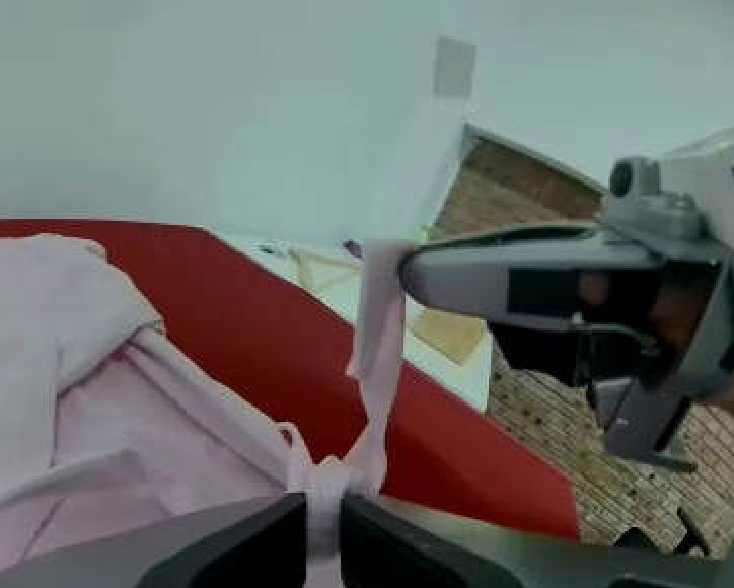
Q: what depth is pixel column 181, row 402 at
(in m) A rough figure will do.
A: 0.16
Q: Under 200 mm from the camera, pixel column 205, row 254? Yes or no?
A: No.
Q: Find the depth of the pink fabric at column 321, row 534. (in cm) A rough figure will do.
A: 8
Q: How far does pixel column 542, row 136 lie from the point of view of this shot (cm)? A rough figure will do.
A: 106
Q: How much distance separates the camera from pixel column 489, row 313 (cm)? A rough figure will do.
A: 12
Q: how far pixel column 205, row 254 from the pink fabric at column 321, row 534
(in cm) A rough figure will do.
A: 47
